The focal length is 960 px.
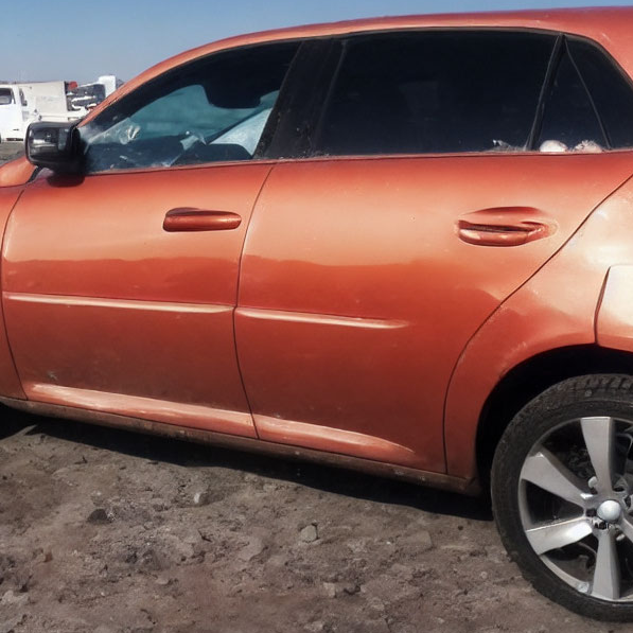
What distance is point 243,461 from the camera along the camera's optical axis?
3.98 metres

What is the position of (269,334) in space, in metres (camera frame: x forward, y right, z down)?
(3.10, -0.15, 0.06)

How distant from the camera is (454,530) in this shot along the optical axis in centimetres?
338

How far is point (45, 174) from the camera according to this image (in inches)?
146

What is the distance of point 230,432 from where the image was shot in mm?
3360

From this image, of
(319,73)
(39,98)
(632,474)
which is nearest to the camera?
(632,474)

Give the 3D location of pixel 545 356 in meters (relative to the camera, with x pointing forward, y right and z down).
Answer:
(2.74, 0.65, 0.11)

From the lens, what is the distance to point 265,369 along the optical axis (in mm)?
3166

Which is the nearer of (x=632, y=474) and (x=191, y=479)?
(x=632, y=474)

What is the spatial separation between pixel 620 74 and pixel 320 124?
97 centimetres

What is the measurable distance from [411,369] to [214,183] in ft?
3.09

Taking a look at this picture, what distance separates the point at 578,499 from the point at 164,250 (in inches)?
61.1

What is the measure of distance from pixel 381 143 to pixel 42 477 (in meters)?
1.94

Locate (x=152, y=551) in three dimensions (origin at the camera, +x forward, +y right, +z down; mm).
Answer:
(3249, -561, 803)

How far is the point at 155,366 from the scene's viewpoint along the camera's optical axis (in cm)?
341

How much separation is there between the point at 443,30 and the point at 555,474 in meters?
1.46

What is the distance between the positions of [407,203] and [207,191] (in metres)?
0.74

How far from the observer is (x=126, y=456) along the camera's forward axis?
13.3ft

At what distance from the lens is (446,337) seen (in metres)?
2.83

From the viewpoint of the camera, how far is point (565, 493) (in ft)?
9.04

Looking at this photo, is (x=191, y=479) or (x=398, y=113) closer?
(x=398, y=113)

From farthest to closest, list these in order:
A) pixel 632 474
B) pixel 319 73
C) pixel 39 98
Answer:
1. pixel 39 98
2. pixel 319 73
3. pixel 632 474

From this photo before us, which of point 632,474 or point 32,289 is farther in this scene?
point 32,289
